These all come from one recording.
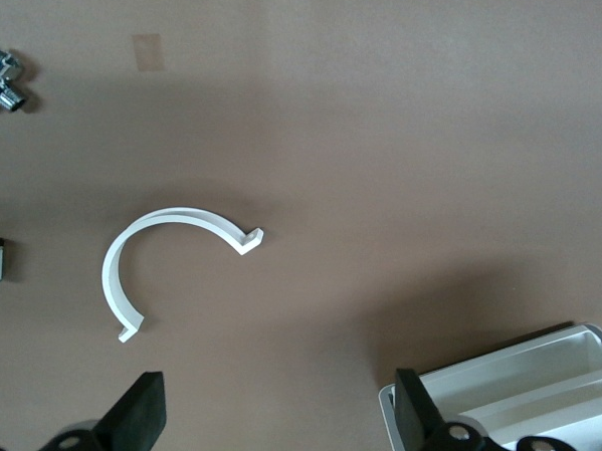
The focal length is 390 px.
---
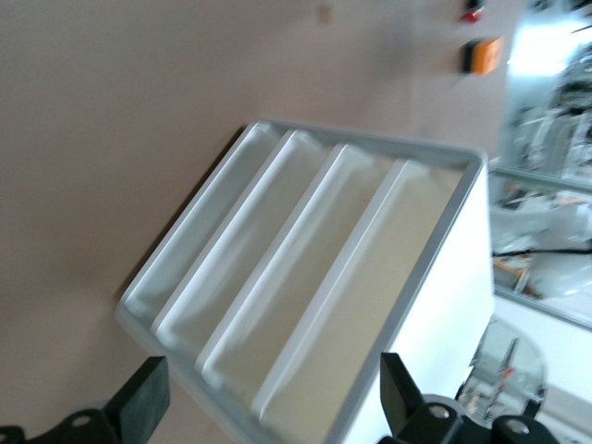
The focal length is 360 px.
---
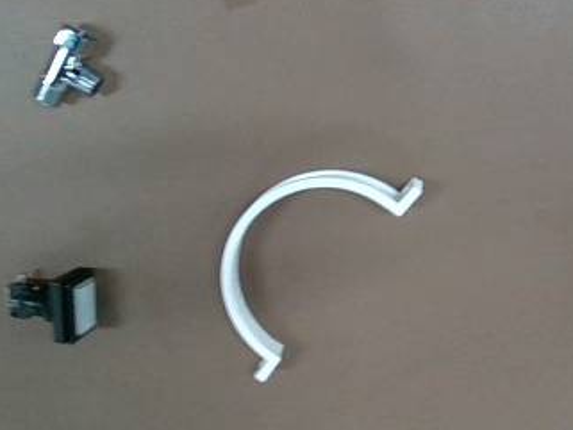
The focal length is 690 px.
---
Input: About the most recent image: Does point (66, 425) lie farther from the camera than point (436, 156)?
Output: Yes.
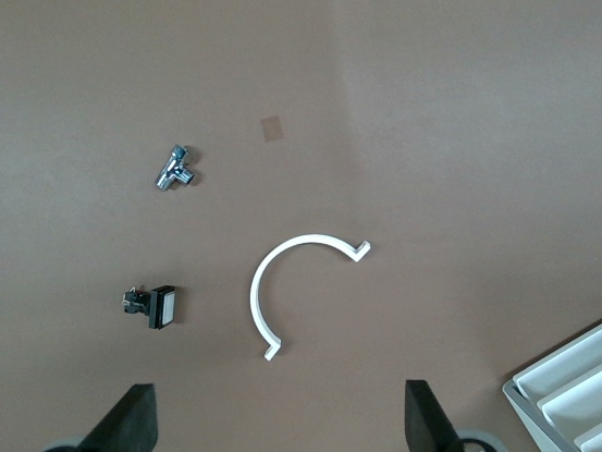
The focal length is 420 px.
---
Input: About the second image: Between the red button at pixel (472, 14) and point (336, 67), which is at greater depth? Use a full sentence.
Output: Of the red button at pixel (472, 14) and point (336, 67), the camera is farther from the red button at pixel (472, 14).
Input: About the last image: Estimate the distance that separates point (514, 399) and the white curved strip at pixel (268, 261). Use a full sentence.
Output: The 3D distance between point (514, 399) and the white curved strip at pixel (268, 261) comes to 0.360 m.
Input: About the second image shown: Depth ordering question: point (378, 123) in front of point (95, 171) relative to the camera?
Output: No.
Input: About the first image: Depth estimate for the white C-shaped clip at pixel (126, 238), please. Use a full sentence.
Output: Measured from the camera, the white C-shaped clip at pixel (126, 238) is 0.386 m away.
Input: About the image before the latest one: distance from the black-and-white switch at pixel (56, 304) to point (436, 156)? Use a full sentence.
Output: The straight-line distance between the black-and-white switch at pixel (56, 304) and point (436, 156) is 0.299 m.
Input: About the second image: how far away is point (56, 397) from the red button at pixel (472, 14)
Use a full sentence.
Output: The 3D distance between the red button at pixel (472, 14) and point (56, 397) comes to 1.062 m.
